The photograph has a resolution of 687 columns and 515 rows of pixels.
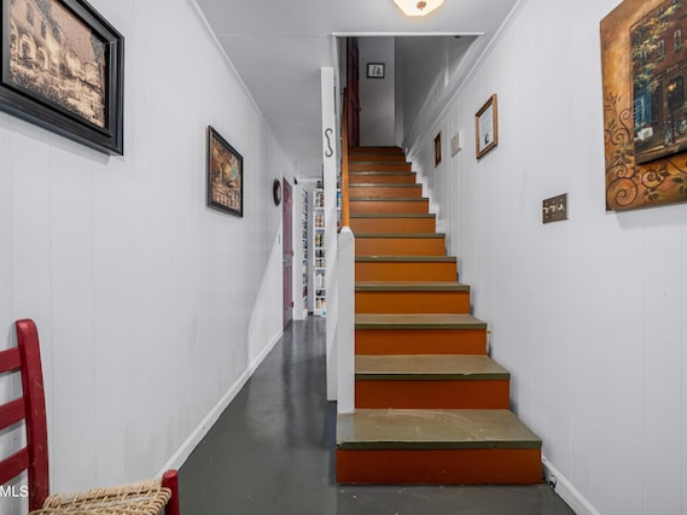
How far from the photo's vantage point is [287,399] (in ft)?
8.54

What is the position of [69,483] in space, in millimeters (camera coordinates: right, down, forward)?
(-830, 685, 1098)

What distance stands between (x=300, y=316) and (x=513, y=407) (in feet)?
14.2

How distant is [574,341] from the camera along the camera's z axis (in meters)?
1.43

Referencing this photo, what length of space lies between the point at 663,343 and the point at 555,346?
0.52 metres

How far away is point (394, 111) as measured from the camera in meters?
5.59

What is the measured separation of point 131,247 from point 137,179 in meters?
0.28

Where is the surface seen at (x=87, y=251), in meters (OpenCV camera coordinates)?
(-0.83, -0.02, 1.17)

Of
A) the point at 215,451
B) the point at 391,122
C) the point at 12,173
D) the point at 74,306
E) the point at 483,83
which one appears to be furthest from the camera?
the point at 391,122

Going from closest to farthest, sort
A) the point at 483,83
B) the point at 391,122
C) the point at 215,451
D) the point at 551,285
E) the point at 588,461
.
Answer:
the point at 588,461
the point at 551,285
the point at 215,451
the point at 483,83
the point at 391,122

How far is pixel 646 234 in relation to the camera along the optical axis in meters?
1.09

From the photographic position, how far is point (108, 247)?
1.26 m

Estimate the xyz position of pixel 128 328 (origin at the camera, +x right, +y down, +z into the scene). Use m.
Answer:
(-0.82, 0.27, 1.38)

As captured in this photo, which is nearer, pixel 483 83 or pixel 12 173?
pixel 12 173

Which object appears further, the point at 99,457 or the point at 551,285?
the point at 551,285

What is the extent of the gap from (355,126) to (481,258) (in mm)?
3614

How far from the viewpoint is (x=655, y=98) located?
103cm

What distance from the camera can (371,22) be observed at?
2.07 m

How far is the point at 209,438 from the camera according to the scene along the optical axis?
6.81ft

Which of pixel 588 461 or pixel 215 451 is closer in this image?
pixel 588 461

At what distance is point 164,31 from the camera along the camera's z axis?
1646mm

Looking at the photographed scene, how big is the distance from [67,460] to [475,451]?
5.04 ft

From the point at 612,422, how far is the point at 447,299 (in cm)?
135
